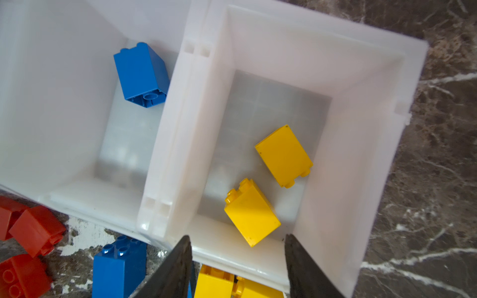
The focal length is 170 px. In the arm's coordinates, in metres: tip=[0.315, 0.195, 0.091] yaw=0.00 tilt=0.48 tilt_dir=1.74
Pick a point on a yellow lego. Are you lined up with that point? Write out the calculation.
Yellow lego: at (280, 150)
Spot straight below the gripper: (240, 213)
Offset right in the image ≈ 0.034 m
Offset up in the image ≈ 0.050 m
Image right, in the arm's axes = (cos(yaw), sin(yaw)) = (cos(0.00), sin(0.00)) = (1.000, 0.000)
Image up, in the arm's axes = (-sin(yaw), cos(yaw)) = (0.000, 1.000)
Move = offset right × image right + offset up × image up = 0.034 × (1.000, 0.000) + 0.050 × (0.000, 1.000) = (0.034, 0.050) m
New position = tip + move = (0.315, 0.195) + (0.034, 0.050) = (0.349, 0.245) m
Length of the move = √(0.034² + 0.050²) = 0.060 m
Lined up (within 0.02 m)? 0.060 ≥ 0.02, so no
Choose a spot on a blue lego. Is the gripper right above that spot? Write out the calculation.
Blue lego: at (139, 65)
Spot straight below the gripper: (240, 213)
Offset right in the image ≈ -0.086 m
Offset up in the image ≈ 0.118 m
Image right, in the arm's axes = (cos(yaw), sin(yaw)) = (cos(0.00), sin(0.00)) = (1.000, 0.000)
Image up, in the arm's axes = (-sin(yaw), cos(yaw)) = (0.000, 1.000)
Move = offset right × image right + offset up × image up = -0.086 × (1.000, 0.000) + 0.118 × (0.000, 1.000) = (-0.086, 0.118) m
New position = tip + move = (0.315, 0.195) + (-0.086, 0.118) = (0.229, 0.313) m
Length of the move = √((-0.086)² + 0.118²) = 0.146 m
Lined up (within 0.02 m)? 0.146 ≥ 0.02, so no
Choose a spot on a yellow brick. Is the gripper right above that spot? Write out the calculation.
Yellow brick: at (214, 286)
Spot straight below the gripper: (240, 213)
Offset right in the image ≈ -0.023 m
Offset up in the image ≈ -0.062 m
Image right, in the arm's axes = (cos(yaw), sin(yaw)) = (cos(0.00), sin(0.00)) = (1.000, 0.000)
Image up, in the arm's axes = (-sin(yaw), cos(yaw)) = (0.000, 1.000)
Move = offset right × image right + offset up × image up = -0.023 × (1.000, 0.000) + (-0.062) × (0.000, 1.000) = (-0.023, -0.062) m
New position = tip + move = (0.315, 0.195) + (-0.023, -0.062) = (0.292, 0.133) m
Length of the move = √((-0.023)² + (-0.062)²) = 0.066 m
Lined up (within 0.02 m)? 0.066 ≥ 0.02, so no
